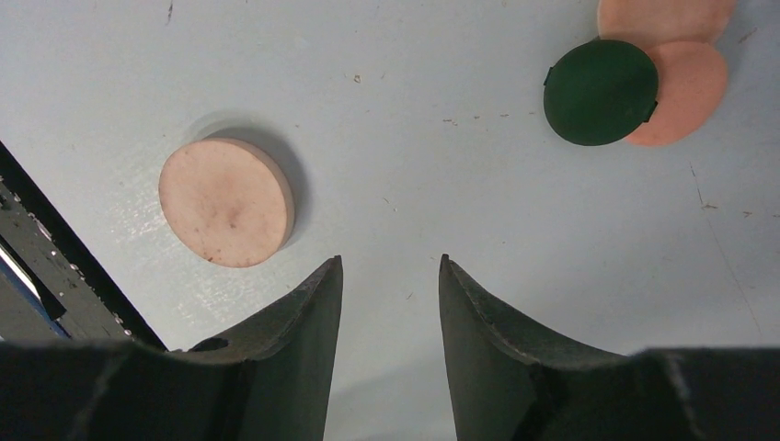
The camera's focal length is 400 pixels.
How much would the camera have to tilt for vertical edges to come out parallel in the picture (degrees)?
67 deg

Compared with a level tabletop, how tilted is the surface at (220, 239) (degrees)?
1 deg

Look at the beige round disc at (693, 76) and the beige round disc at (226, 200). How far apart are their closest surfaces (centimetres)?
19.3 cm

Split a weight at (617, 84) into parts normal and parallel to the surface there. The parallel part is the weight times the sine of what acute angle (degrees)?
14 deg

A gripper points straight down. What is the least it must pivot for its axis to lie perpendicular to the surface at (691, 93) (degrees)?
11 deg

